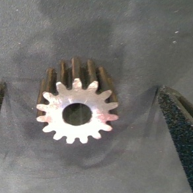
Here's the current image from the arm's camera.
[request] Judging by depth only, is point <144, 114> nearer to the viewer than the smaller gear @ <77, 112>? Return JSON.
[reply] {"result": false}
[request] Compute the depth of point <11, 174> in camera coordinates. (Unit: inches) Return JSON.
[reply] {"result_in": 6.6}
[request] What's the 3D distance point <88, 170> to point <131, 116>, in inches? Return JSON.
[reply] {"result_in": 2.4}
[request] How far from the camera would you say point <84, 45> is, in inches? Return JSON.
[reply] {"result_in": 4.4}
[request] what is distance of point <131, 116> to the camera
(Unit: inches) Return JSON.
[reply] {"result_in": 5.7}
